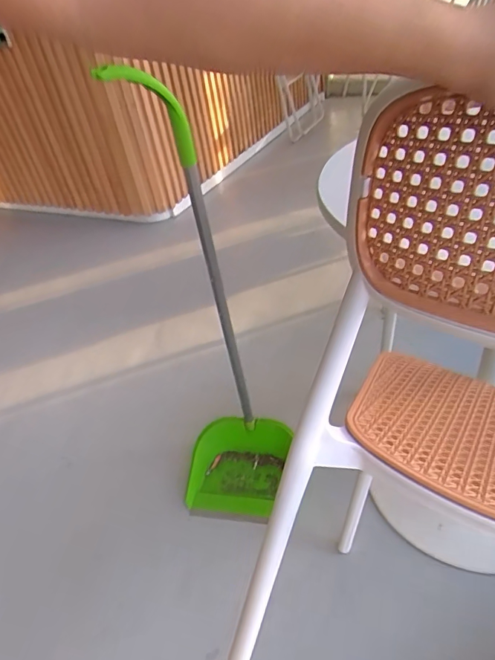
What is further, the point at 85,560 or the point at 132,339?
the point at 132,339

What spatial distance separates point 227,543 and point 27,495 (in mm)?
550

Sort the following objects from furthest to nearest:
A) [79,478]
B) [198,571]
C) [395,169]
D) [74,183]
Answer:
[74,183] > [79,478] > [198,571] > [395,169]

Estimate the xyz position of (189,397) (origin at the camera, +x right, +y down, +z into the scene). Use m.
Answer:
(-0.162, 0.189, 1.238)

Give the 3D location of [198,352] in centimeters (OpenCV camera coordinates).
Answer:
(-15.7, 7.3, 142.2)

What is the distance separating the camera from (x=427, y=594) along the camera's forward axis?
828 mm

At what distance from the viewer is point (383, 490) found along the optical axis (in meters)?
0.92

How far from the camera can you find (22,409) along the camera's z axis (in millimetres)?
1393

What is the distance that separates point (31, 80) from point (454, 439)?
2.24m

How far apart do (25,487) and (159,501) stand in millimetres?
377

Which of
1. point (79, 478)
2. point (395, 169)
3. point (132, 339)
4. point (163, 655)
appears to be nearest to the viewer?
point (395, 169)

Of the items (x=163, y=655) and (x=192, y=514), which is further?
(x=192, y=514)

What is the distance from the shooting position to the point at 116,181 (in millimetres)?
2063

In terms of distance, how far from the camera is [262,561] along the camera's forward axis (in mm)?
531

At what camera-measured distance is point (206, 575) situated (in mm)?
926

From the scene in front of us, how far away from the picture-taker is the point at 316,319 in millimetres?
1483

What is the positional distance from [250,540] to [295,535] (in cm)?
9.8

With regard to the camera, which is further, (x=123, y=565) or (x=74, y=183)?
(x=74, y=183)

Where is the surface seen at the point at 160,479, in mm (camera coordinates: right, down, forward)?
(-213, 368, 1086)

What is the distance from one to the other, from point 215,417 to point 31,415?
2.109 feet

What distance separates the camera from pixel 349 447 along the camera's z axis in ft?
1.60

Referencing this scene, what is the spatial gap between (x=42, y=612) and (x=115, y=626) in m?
0.17

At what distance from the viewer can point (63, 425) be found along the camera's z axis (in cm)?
132.2
